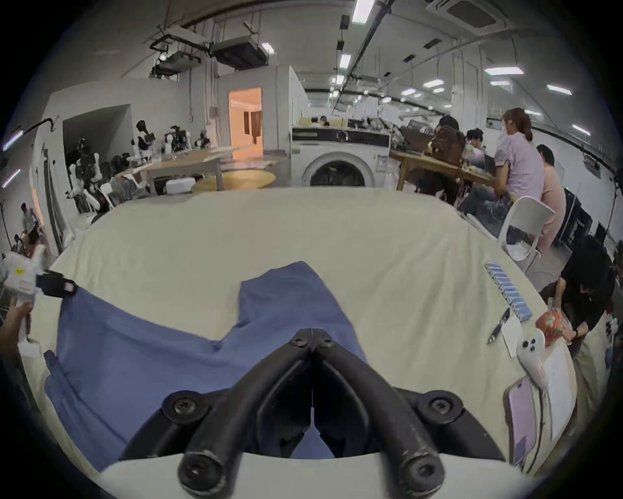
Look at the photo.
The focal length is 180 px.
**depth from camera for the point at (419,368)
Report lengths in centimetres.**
18.6cm

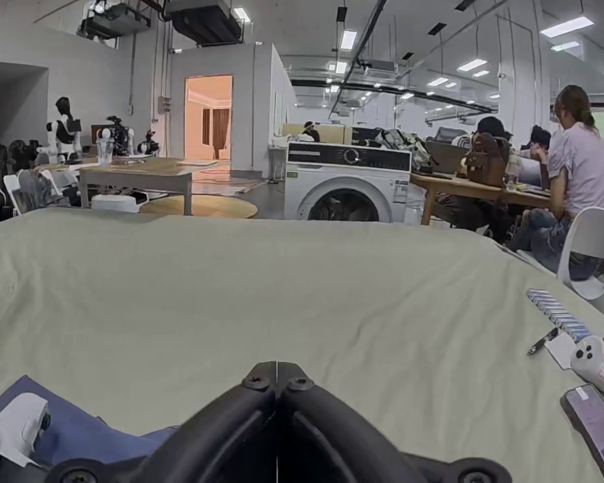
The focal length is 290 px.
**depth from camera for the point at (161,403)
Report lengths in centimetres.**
24.7cm

